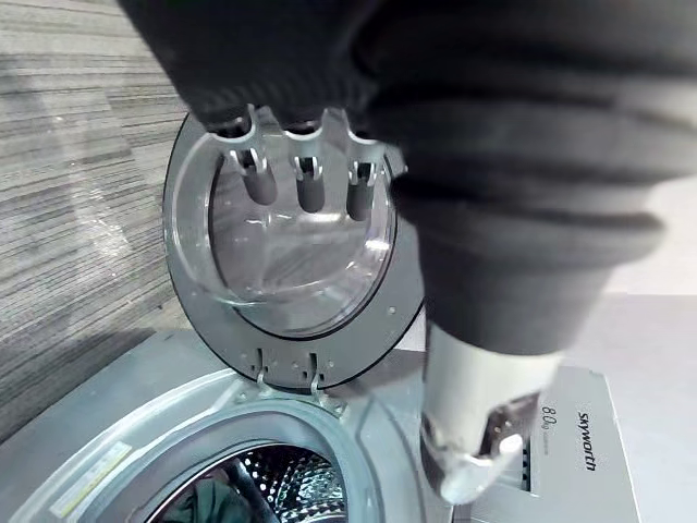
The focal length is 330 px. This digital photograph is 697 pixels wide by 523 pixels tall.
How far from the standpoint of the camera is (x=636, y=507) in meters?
0.233

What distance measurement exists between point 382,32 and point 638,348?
1.348 m

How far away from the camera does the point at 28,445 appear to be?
0.412 meters

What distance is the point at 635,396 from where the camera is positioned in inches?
35.09

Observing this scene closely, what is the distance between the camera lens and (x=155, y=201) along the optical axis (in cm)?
67.7

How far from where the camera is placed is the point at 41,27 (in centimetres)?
50.8

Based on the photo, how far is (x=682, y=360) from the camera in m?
0.961

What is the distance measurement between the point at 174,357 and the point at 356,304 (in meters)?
0.348

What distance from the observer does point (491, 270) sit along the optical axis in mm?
62

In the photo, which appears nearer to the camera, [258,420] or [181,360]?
[258,420]

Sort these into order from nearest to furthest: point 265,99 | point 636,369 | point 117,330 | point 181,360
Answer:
point 265,99 < point 181,360 < point 117,330 < point 636,369

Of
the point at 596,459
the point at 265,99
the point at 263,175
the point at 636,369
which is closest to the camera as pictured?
the point at 265,99

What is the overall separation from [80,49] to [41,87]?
103mm

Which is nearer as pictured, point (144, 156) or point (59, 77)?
point (59, 77)

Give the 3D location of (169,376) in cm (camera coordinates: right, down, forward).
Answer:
(-27.2, 15.1, 47.6)

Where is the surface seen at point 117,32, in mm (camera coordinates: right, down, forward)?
(-450, -449, 610)

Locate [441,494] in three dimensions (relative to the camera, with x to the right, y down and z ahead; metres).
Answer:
(0.030, 0.078, 0.117)

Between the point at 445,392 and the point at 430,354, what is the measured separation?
0.035 feet

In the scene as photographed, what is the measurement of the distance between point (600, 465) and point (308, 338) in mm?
283

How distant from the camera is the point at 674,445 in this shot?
2.506ft

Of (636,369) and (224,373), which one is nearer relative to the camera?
(224,373)

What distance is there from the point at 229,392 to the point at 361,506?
0.771 ft

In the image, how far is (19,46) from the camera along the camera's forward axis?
1.587 feet
